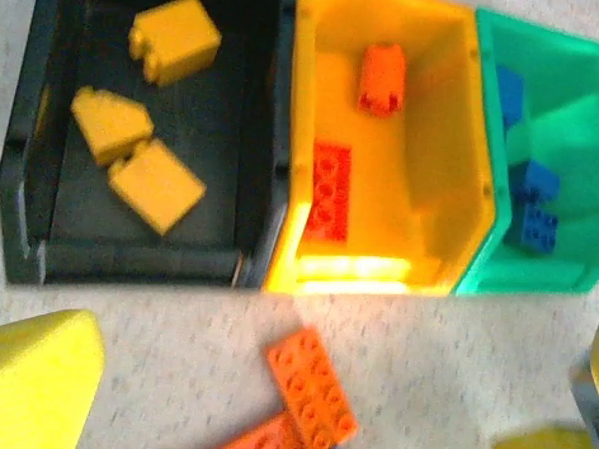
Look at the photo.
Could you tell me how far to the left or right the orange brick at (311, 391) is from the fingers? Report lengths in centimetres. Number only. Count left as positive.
1.9
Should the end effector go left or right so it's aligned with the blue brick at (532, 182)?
right
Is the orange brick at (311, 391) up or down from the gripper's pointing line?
down
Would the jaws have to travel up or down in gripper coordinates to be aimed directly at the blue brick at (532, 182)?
down
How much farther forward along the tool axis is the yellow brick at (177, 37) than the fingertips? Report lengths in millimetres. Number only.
213
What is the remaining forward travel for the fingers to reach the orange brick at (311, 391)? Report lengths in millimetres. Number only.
118
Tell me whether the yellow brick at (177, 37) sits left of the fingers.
Yep.
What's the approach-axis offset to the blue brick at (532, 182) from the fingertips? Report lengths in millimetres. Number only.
247
